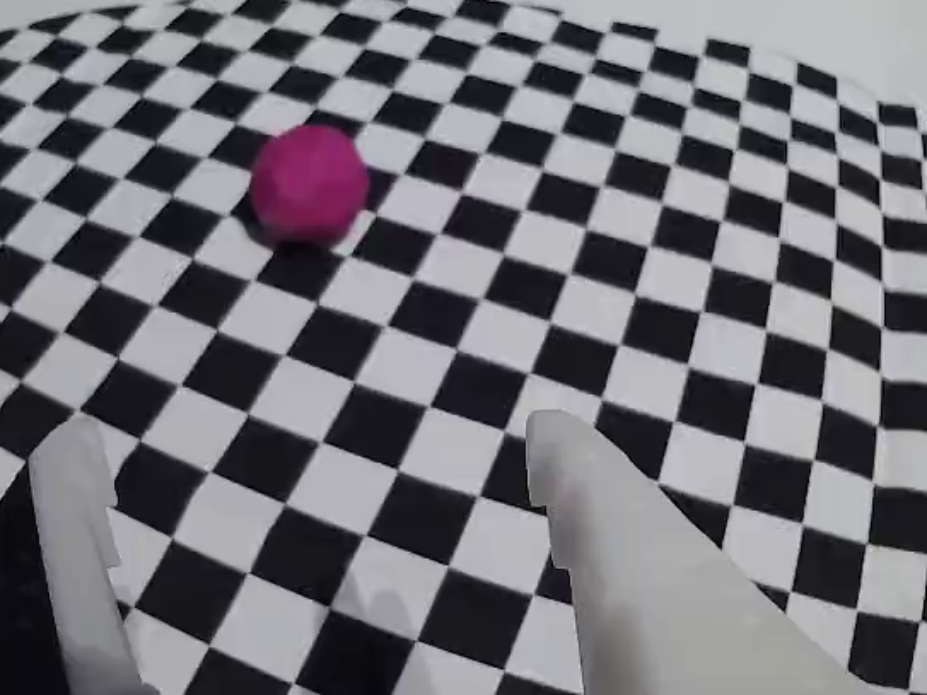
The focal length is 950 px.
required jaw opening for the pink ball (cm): 3.3
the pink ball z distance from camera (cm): 24.9
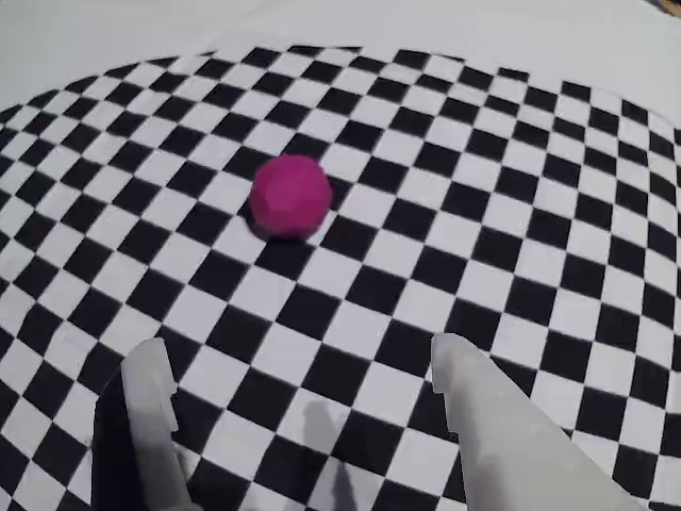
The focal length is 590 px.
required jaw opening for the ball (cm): 3.3
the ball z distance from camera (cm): 22.2
